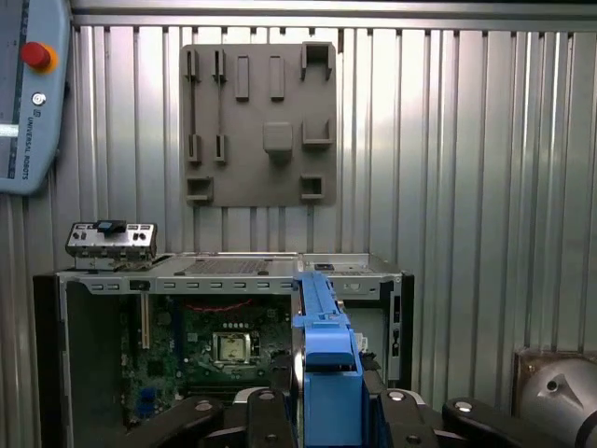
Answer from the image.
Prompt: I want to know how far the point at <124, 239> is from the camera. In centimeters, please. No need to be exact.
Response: About 38 centimeters

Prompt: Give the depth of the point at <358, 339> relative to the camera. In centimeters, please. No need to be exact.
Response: About 36 centimeters

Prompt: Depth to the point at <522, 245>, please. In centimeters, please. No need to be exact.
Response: About 52 centimeters

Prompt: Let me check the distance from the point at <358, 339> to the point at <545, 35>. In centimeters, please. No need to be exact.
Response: About 49 centimeters

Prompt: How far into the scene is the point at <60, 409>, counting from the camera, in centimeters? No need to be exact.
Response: About 35 centimeters

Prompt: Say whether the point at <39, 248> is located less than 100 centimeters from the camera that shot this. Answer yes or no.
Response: Yes

